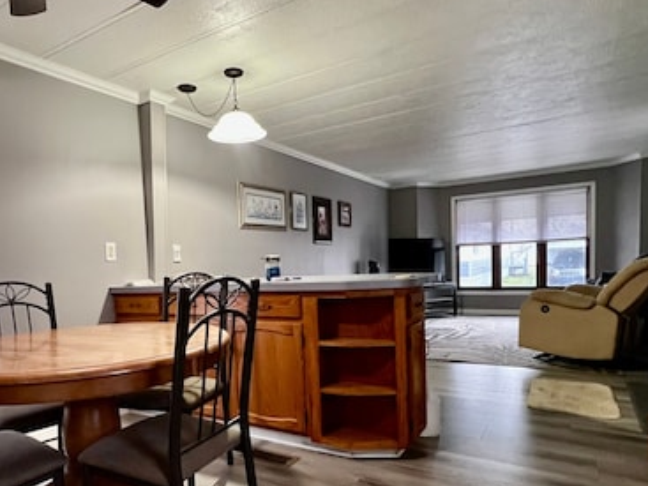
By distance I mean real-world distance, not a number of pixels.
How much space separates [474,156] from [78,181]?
488 cm

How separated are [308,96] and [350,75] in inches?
18.8

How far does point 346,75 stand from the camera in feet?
11.3

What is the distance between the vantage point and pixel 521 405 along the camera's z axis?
3.21m

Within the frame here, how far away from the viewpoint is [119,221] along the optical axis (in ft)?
10.6

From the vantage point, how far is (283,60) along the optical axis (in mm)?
3133

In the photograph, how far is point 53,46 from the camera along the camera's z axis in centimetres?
266

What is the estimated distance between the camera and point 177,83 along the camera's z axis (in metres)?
3.34

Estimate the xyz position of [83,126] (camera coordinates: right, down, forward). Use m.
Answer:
(-1.61, -0.77, 3.05)

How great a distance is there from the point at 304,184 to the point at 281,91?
2.05 metres

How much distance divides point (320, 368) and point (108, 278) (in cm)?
170

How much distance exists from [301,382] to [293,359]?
5.0 inches

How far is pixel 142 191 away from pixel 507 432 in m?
2.91

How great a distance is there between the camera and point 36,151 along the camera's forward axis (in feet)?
8.91

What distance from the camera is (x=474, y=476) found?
2.15 meters

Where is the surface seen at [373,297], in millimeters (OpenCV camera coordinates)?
(240, 293, 2433)

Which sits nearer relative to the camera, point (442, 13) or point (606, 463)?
point (606, 463)

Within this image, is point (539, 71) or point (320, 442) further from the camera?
point (539, 71)

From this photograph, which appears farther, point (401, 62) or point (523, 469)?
point (401, 62)

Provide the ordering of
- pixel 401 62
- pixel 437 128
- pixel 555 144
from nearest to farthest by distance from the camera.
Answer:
1. pixel 401 62
2. pixel 437 128
3. pixel 555 144

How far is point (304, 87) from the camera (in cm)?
362

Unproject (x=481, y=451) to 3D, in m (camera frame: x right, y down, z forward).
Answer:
(0.80, 1.09, 2.44)

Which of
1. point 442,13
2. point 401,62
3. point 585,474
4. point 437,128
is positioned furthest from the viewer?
point 437,128
